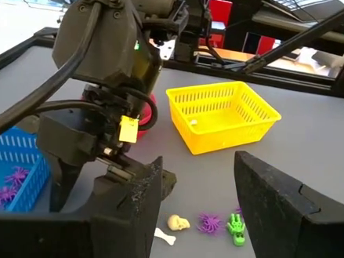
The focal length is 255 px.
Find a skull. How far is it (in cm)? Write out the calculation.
Location: (179, 223)
Opposite edges: (167, 222), (189, 222)
Span in pixels = 189 - 167 = 22 px
Actual span: about 2.5 cm
Distance from the camera = focal length * actual span / span in pixels = 255 * 2.5 / 22 = 29.0 cm
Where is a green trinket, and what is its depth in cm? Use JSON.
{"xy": [237, 228], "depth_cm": 28.4}
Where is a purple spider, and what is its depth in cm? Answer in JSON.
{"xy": [210, 223], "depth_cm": 28.9}
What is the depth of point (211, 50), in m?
0.586
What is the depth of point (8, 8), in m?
3.101
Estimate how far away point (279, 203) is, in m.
0.068
